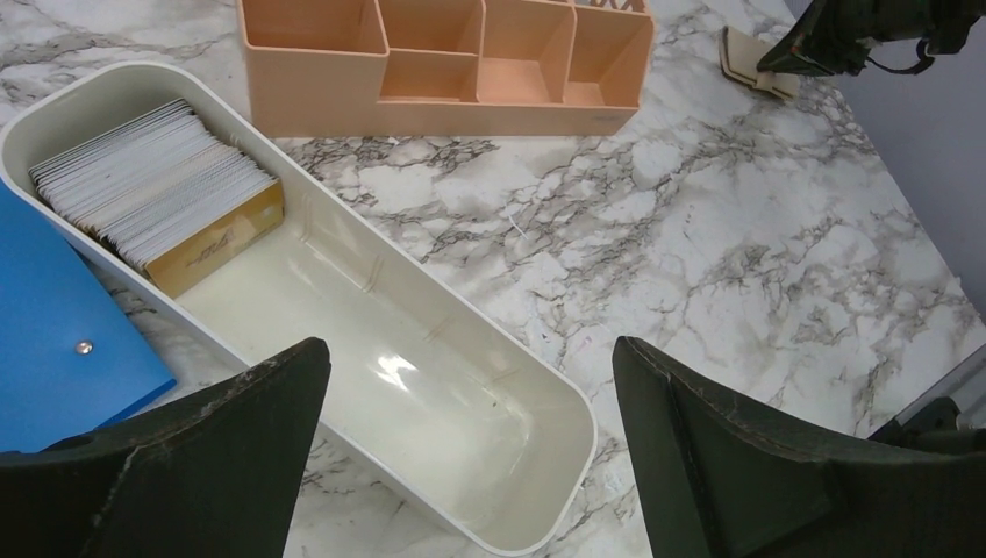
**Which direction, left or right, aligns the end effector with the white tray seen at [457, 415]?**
left

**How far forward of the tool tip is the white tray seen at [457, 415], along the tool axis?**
2.9 inches

